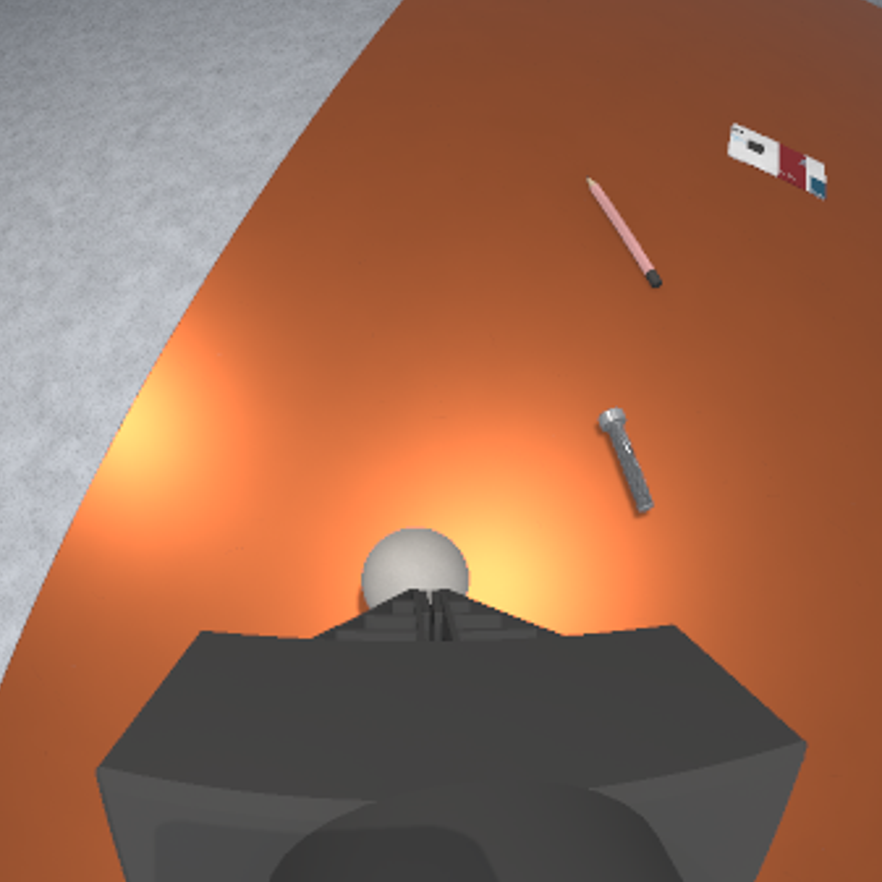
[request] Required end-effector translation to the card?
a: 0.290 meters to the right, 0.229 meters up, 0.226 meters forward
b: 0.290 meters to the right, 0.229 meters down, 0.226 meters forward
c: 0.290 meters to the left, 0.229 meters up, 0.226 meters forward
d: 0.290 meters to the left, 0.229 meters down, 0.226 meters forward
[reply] a
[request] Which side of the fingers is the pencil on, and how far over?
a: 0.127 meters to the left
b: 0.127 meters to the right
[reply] b
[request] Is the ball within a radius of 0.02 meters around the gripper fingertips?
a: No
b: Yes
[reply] a
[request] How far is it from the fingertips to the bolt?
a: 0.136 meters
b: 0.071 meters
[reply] a
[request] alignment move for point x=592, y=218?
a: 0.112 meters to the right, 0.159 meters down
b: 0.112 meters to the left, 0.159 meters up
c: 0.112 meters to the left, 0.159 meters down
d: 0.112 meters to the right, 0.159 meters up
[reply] d
